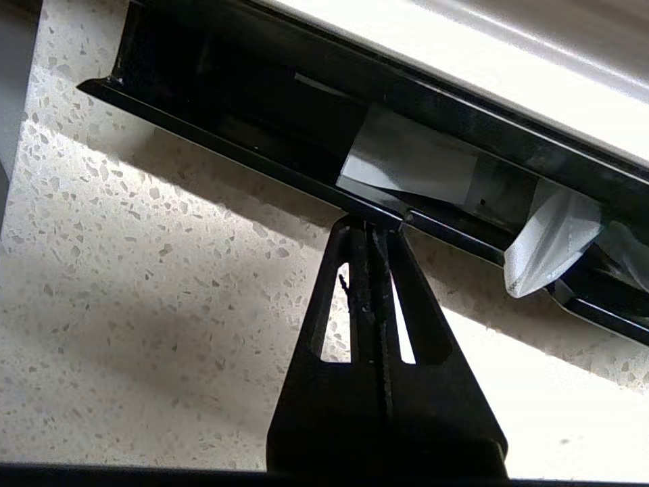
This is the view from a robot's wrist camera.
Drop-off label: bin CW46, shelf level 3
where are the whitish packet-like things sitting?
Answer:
They're in the long black trough beside the shiny metallic surface.
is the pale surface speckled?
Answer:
Yes, it has small grey flecks all over it.
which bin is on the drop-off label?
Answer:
The drop-off label says bin CW46.
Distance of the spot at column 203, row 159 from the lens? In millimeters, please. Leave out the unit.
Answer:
167
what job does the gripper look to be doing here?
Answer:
Possibly reaching for the black trough or its contents
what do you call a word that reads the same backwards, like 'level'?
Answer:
It's called a palindrome.
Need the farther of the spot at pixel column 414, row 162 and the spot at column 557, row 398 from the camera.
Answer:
spot at column 557, row 398
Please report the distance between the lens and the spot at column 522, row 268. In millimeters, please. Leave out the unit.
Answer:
119
